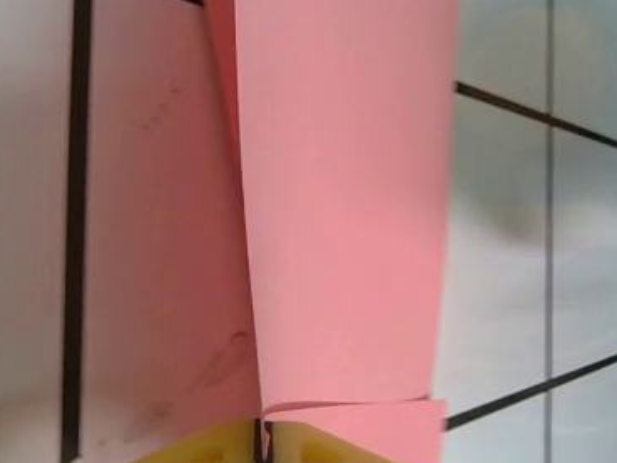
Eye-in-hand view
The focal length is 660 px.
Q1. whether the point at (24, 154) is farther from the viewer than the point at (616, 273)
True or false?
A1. False

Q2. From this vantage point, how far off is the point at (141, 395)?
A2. 0.115 m

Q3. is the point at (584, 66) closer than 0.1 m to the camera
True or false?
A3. False

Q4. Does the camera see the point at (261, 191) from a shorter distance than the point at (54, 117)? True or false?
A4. False

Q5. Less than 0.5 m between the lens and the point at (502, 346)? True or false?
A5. True

